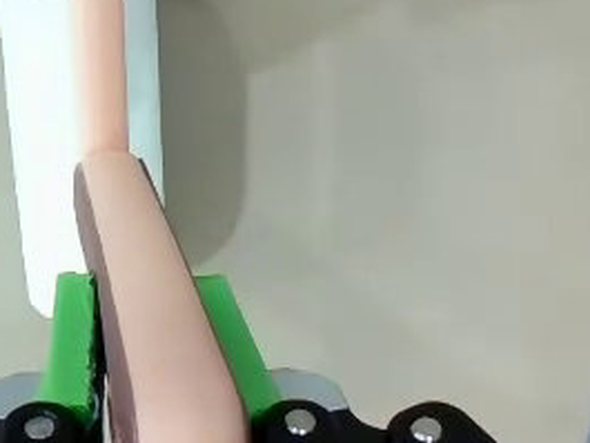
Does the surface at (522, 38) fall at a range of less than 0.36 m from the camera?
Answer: Yes
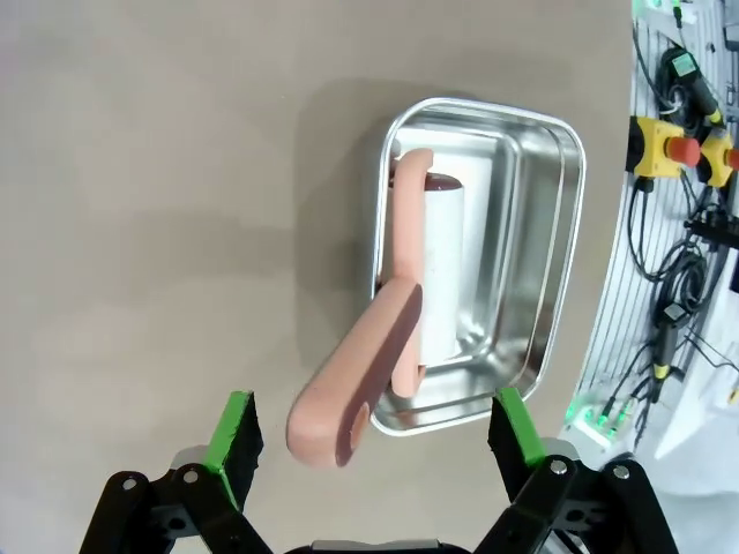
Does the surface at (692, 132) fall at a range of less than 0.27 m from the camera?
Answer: No
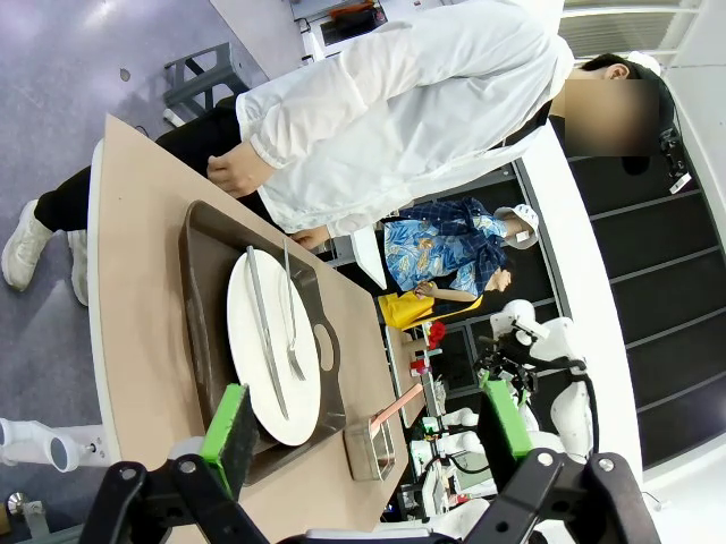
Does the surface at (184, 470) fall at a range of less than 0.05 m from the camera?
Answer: No
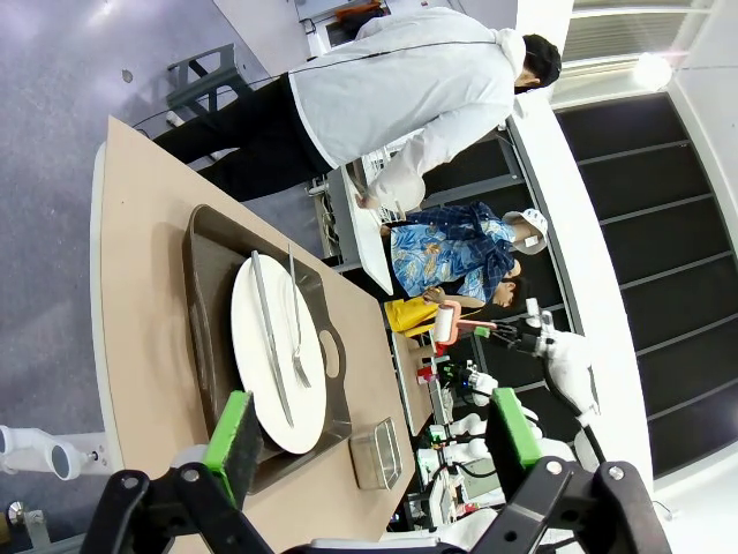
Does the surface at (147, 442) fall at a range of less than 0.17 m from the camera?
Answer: No
